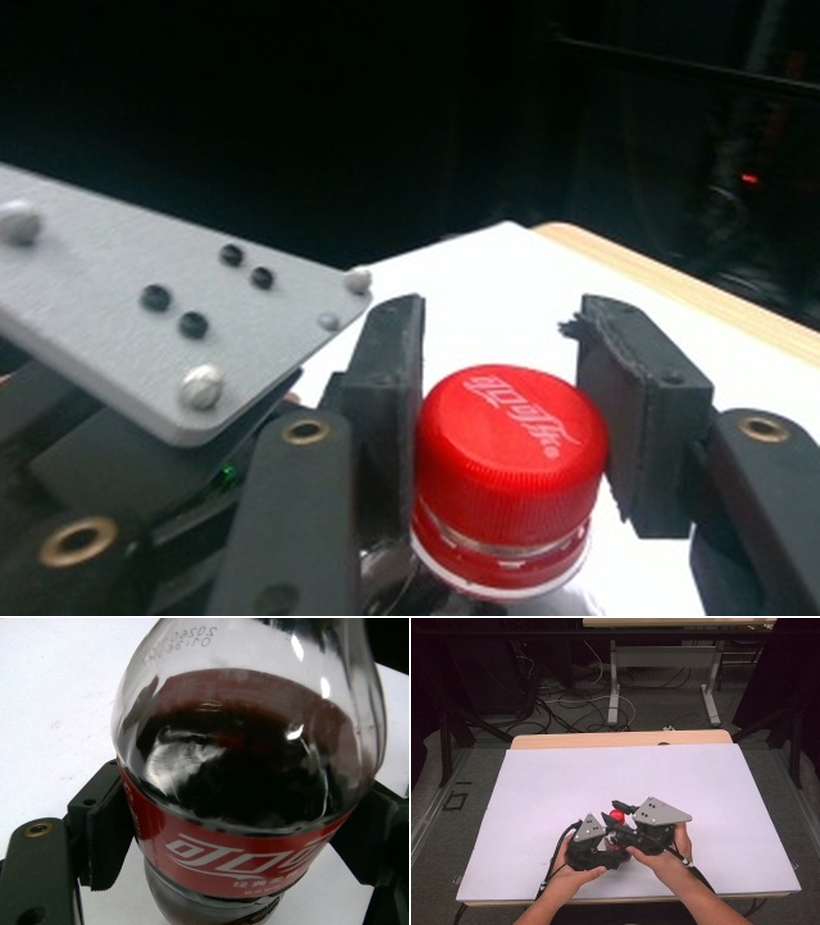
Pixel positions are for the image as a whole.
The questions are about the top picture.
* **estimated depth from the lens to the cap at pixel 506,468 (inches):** 3.0
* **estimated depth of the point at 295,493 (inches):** 2.3
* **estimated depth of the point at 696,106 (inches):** 56.1
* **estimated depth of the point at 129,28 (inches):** 36.2
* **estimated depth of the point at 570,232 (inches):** 26.4
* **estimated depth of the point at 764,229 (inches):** 76.0
